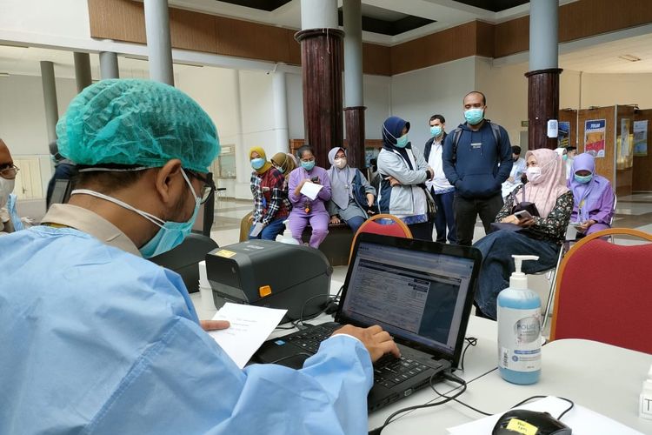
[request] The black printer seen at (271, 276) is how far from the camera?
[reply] 117.9 centimeters.
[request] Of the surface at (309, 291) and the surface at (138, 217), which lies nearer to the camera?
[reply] The surface at (138, 217).
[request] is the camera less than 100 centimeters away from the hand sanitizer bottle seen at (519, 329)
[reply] Yes.
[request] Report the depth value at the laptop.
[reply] 99.6 centimeters.
